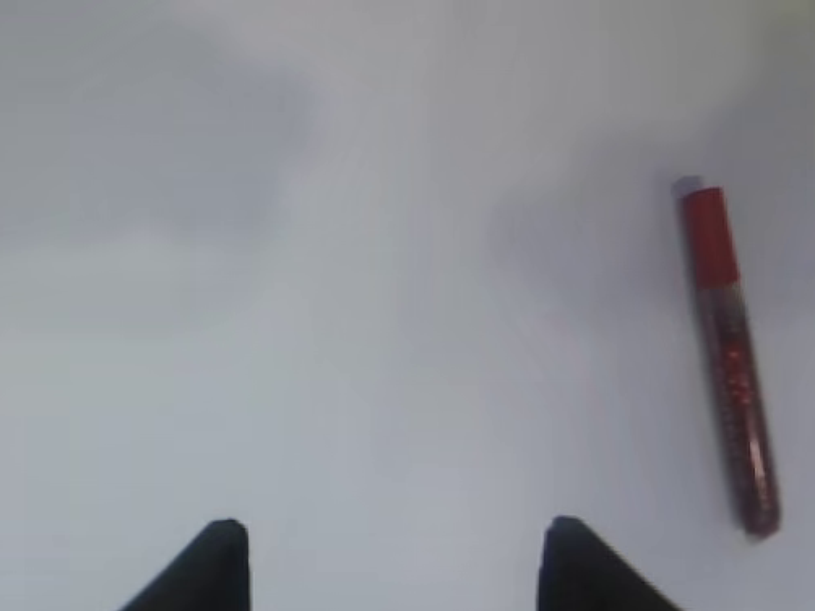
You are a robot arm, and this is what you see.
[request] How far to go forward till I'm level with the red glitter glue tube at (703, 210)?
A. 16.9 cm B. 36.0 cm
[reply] A
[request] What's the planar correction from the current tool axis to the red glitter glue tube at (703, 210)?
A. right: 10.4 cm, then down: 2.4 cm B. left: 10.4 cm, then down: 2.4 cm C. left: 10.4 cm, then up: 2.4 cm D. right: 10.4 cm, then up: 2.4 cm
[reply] D
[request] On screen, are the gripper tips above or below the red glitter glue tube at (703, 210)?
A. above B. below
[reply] B
